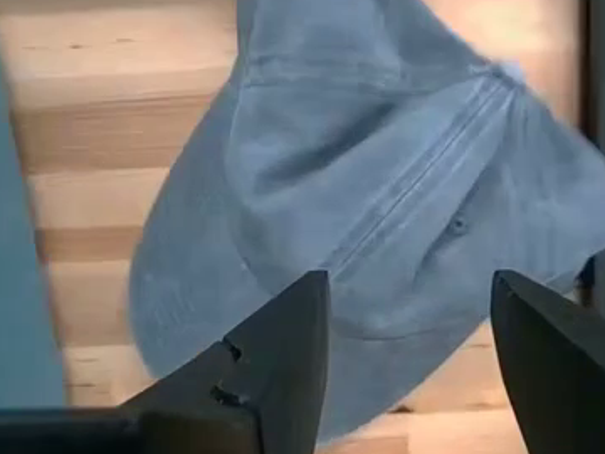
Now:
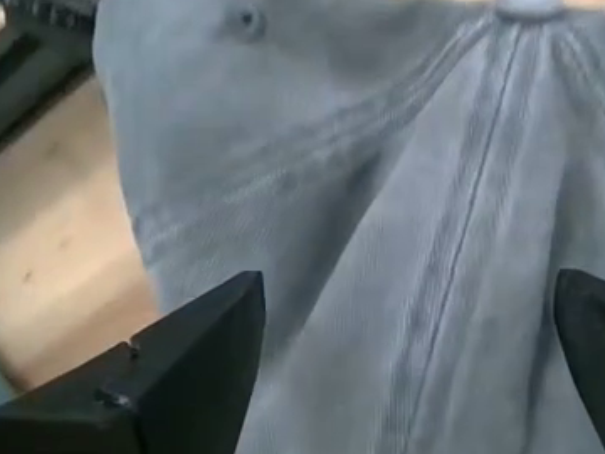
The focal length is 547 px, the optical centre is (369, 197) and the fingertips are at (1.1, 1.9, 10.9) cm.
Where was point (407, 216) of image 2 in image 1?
[412, 137]
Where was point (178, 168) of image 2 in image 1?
[308, 42]
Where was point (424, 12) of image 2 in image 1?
[455, 45]
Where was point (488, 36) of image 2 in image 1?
[484, 77]
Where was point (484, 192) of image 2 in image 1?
[455, 145]
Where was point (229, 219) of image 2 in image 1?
[327, 88]
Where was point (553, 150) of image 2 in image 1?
[490, 147]
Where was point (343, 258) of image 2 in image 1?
[362, 143]
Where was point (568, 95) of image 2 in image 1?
[506, 128]
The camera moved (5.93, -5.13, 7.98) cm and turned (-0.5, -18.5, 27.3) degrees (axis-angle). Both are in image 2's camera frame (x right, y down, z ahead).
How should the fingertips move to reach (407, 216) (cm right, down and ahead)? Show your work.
Same point in image 1: (412, 137)
Lens distortion: small
Corrected for the turn = (412, 137) rotated by (0.5, 18.5, -27.3) degrees = (557, 70)
Disparity in x = 557 - 407 = 150 px
Pixels from centre = 557 - 369 = 188 px
Depth = (focal length × move right - pixels from centre × move ahead) / disparity = (547 × 5.93 - 188 × 7.98) / 150 = (3243.71 - 1500.24) / 150 = 1743.47 / 150 = 11.6 cm
Right of the camera = (x - centre x) × depth / focal length = (407 - 369) × 11.6 / 547 = 0.8 cm
Down from the camera = (y - centre y) × depth / focal length = (216 - 197) × 11.6 / 547 = 0.4 cm
Offset = (right, down, depth) - fingertips = (0.8, 0.4, 11.6) - (1.1, 1.9, 10.9) = (-0.3, -1.5, 0.7) cm
Would closing now pinch that exact spot? maybe
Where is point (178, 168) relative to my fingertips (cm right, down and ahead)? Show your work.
Same point in image 1: (308, 42)
Lens distortion: small
Corrected for the turn = (308, 42) rotated by (0.5, 18.5, -27.3) degrees = (414, 41)
Disparity in x = 414 - 178 = 236 px
Pixels from centre = 414 - 369 = 45 px
Depth = (focal length × move right - pixels from centre × move ahead) / disparity = (547 × 5.93 - 45 × 7.98) / 236 = (3243.71 - 359.1) / 236 = 2884.61 / 236 = 12.2 cm
Right of the camera = (x - centre x) × depth / focal length = (178 - 369) × 12.2 / 547 = -4.3 cm
Down from the camera = (y - centre y) × depth / focal length = (168 - 197) × 12.2 / 547 = -0.6 cm
Offset = (right, down, depth) - fingertips = (-4.3, -0.6, 12.2) - (1.1, 1.9, 10.9) = (-5.4, -2.5, 1.3) cm
Would closing now pinch that exact spot? no
